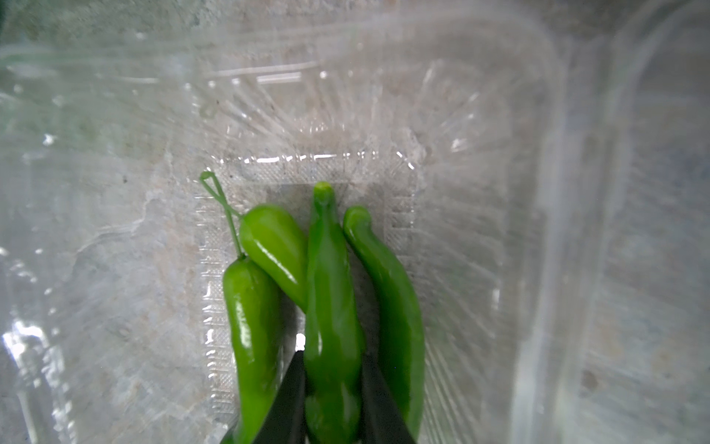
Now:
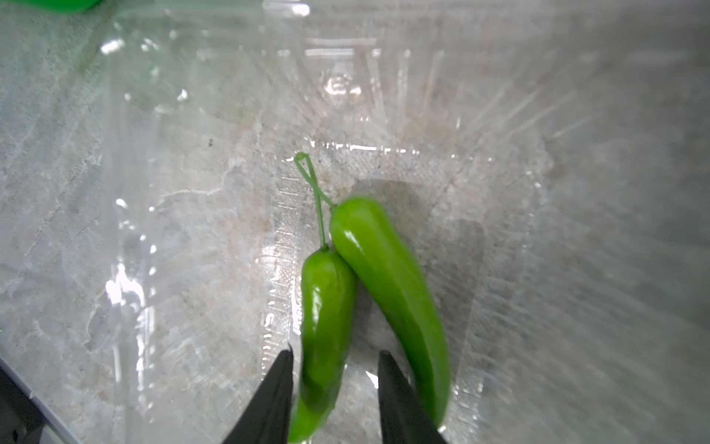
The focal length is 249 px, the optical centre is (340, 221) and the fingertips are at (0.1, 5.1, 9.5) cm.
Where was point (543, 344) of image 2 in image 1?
[448, 308]
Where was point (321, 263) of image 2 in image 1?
[238, 272]
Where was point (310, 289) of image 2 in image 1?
[233, 298]
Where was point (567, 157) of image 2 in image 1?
[435, 146]
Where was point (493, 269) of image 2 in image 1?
[396, 251]
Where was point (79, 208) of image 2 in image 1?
out of view
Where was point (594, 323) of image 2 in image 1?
[481, 282]
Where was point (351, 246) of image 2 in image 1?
[258, 251]
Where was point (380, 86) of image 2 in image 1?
[273, 105]
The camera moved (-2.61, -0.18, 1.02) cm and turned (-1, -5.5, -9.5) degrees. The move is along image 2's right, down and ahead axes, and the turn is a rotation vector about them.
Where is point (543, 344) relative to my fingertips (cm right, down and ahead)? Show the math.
Match in image 1: (448, 308)
Lens distortion: small
Corrected for the turn = (448, 308) rotated by (1, 5.5, 9.5) degrees = (460, 326)
Parallax in x = 460 - 543 = -83 px
Pixels from centre = 460 - 340 = 120 px
Depth = (focal length × move right - pixels from centre × move ahead) / parallax = (249 × (-2.61) - 120 × 1.02) / (-83) = (-649.89 - 122.4) / (-83) = -772.29 / (-83) = 9.3 cm
Right of the camera ≈ 7.7 cm
Down from the camera ≈ 4.3 cm
Offset = (right, down, depth) - fingertips = (7.7, 4.3, 9.3) - (0.1, 5.1, 9.5) = (7.6, -0.8, -0.2) cm
If I closed now, would that point be between the fingertips? no
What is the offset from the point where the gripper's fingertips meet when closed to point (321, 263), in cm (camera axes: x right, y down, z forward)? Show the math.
Match in image 1: (238, 272)
Lens distortion: small
Corrected for the turn = (238, 272) rotated by (1, 5.5, 9.5) degrees = (259, 251)
Parallax in x = 259 - 321 = -62 px
Pixels from centre = 259 - 340 = -81 px
Depth = (focal length × move right - pixels from centre × move ahead) / parallax = (249 × (-2.61) - (-81) × 1.02) / (-62) = (-649.89 - (-82.62)) / (-62) = -567.27 / (-62) = 9.1 cm
Right of the camera = (x - centre x) × depth / focal length = (321 - 340) × 9.1 / 249 = -0.7 cm
Down from the camera = (y - centre y) × depth / focal length = (263 - 221) × 9.1 / 249 = 1.5 cm
Offset = (right, down, depth) - fingertips = (-0.7, 1.5, 9.1) - (0.1, 5.1, 9.5) = (-0.8, -3.6, -0.4) cm
If I closed now, would that point be between the fingertips? no
